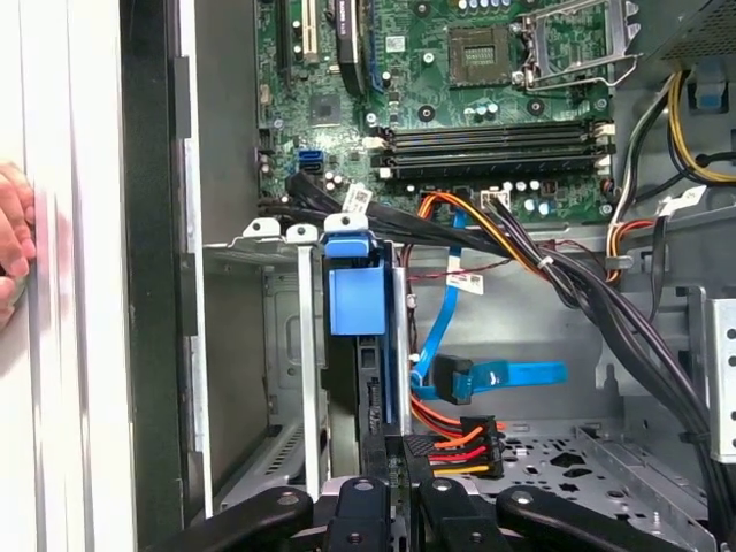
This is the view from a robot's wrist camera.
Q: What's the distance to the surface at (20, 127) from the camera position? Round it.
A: The camera is 36 cm from the surface at (20, 127).
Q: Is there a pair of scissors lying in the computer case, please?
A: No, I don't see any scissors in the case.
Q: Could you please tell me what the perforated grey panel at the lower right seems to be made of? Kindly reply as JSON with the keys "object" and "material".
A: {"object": "perforated grey panel", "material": "metal"}
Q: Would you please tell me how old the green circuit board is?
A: I'm sorry, but I can't tell the board's age from this photo.
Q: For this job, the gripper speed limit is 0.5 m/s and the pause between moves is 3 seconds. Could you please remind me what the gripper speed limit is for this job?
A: The gripper speed limit for this job is 0.5 m/s.
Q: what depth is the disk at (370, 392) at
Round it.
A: About 18 cm.
